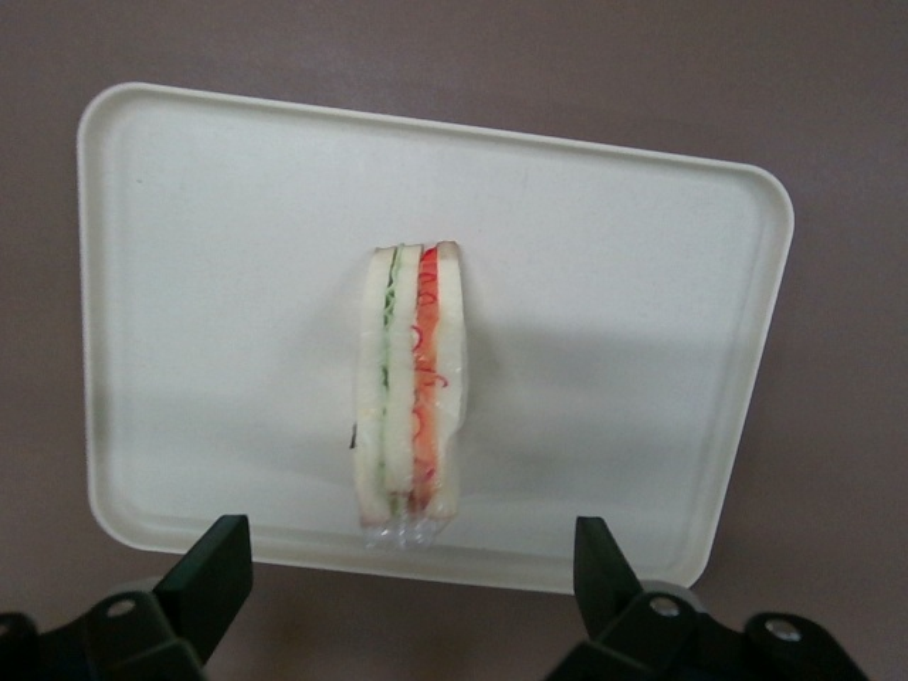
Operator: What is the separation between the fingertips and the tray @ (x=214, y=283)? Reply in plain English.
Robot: The gap from the gripper tips to the tray @ (x=214, y=283) is around 21.1 centimeters.
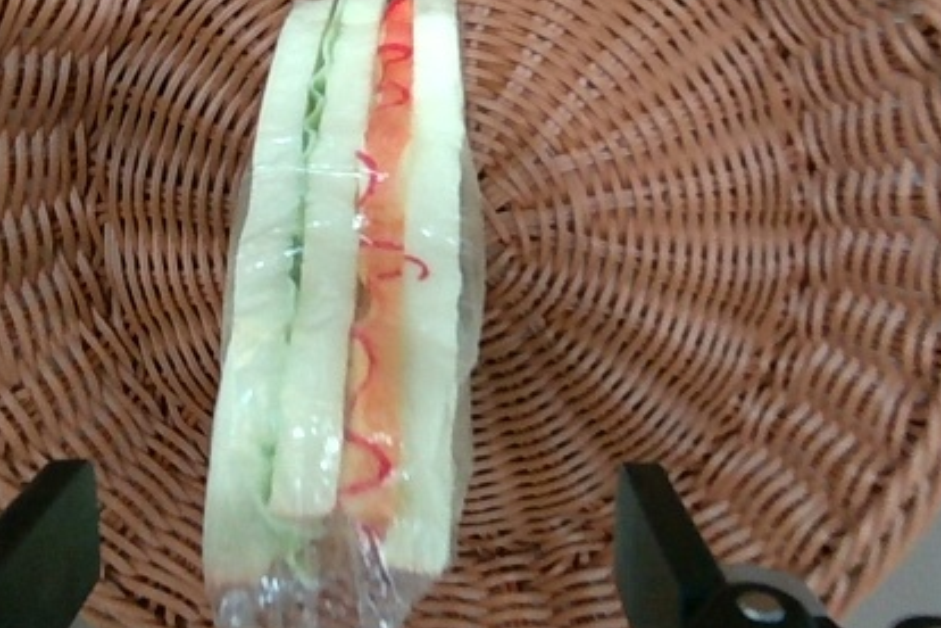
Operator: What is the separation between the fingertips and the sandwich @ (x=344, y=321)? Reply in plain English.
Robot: The gap from the gripper tips to the sandwich @ (x=344, y=321) is around 3.2 centimeters.
